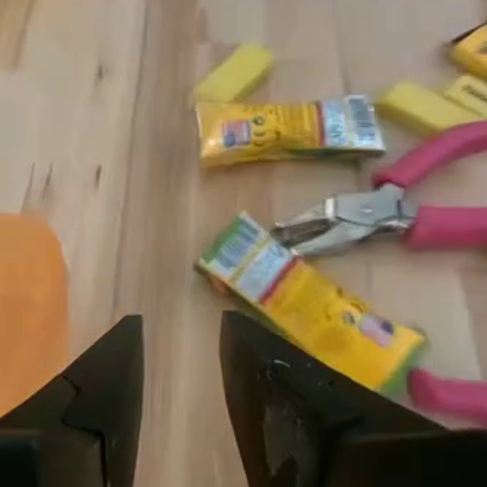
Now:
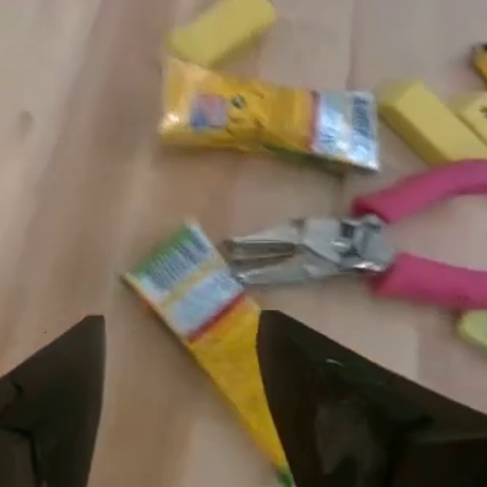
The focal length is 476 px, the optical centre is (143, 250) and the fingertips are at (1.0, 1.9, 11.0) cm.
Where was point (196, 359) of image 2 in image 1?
[268, 316]
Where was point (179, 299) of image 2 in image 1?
[244, 272]
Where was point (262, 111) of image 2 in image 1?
[279, 124]
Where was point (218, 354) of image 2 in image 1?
[286, 308]
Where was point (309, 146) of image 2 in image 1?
[322, 143]
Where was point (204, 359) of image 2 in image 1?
[274, 314]
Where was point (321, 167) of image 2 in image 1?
[337, 159]
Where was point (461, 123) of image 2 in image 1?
[448, 102]
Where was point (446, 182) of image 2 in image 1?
[443, 144]
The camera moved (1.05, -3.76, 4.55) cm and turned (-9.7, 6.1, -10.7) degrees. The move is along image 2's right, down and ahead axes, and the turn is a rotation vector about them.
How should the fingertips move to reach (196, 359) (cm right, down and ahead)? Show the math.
In image 1: (268, 316)
Lens distortion: small
With the camera's turn undone = (268, 316) rotated by (9.7, -6.1, 10.7) degrees = (208, 252)
Parallax in y = 252 − 359 = -107 px
Pixels from centre = 252 − 250 = 2 px
Depth = (focal length × move down − pixels from centre × move ahead) ÷ parallax = (476 × (-3.76) − 2 × 4.55) ÷ (-107) = (-1789.76 − 9.1) ÷ (-107) = -1798.86 ÷ (-107) = 16.8 cm
Right of the camera = (x − centre x) × depth ÷ focal length = (196 − 143) × 16.8 ÷ 476 = 1.9 cm
Down from the camera = (y − centre y) × depth ÷ focal length = (359 − 250) × 16.8 ÷ 476 = 3.8 cm
From the fingertips = (right, down, depth) − fingertips = (1.9, 3.8, 16.8) − (1.0, 1.9, 11.0) = (0.9, 1.9, 5.8) cm
Is that point where the fingertips would close? no
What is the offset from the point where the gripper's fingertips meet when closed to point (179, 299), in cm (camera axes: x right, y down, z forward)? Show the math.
In image 1: (244, 272)
Lens distortion: small
With the camera's turn undone = (244, 272) rotated by (9.7, -6.1, 10.7) degrees = (194, 205)
Parallax in y = 205 − 299 = -94 px
Pixels from centre = 205 − 250 = -45 px
Depth = (focal length × move down − pixels from centre × move ahead) ÷ parallax = (476 × (-3.76) − (-45) × 4.55) ÷ (-94) = (-1789.76 − (-204.75)) ÷ (-94) = -1585.01 ÷ (-94) = 16.9 cm
Right of the camera = (x − centre x) × depth ÷ focal length = (179 − 143) × 16.9 ÷ 476 = 1.3 cm
Down from the camera = (y − centre y) × depth ÷ focal length = (299 − 250) × 16.9 ÷ 476 = 1.7 cm
From the fingertips = (right, down, depth) − fingertips = (1.3, 1.7, 16.9) − (1.0, 1.9, 11.0) = (0.3, -0.2, 5.9) cm
Is that point where the fingertips would close? no
